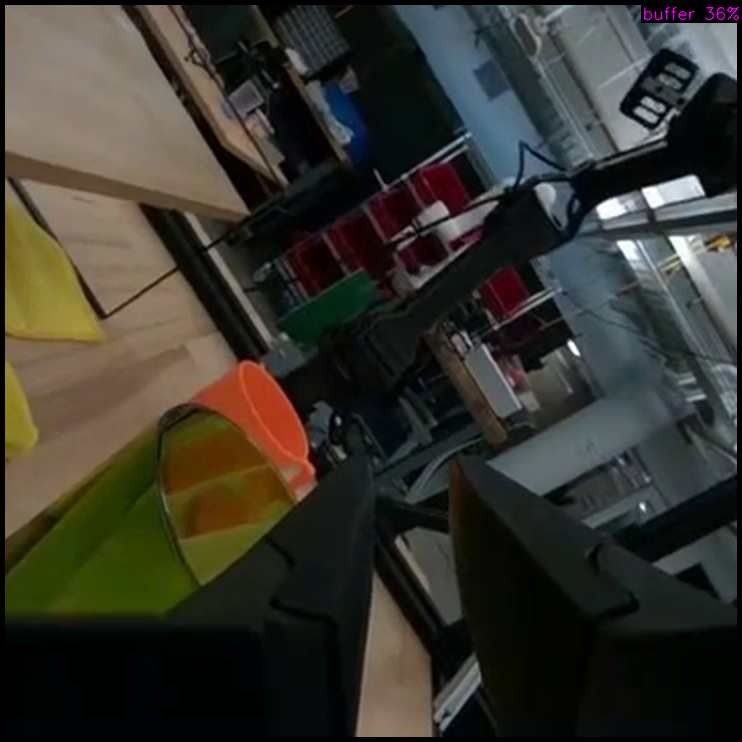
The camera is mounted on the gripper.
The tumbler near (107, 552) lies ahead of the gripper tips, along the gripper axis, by 4.8 centimeters.
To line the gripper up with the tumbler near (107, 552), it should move 7.5 centimeters left and 4.6 centimeters down.
